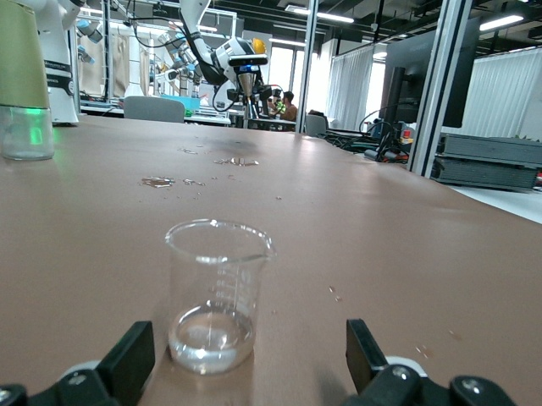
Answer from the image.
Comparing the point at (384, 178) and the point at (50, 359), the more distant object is the point at (384, 178).
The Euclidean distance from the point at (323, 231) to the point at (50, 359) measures 26.5 cm.
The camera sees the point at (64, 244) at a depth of 26.3 cm.
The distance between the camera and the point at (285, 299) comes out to 22.2 cm.
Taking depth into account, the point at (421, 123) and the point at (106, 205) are 64.8 cm apart.
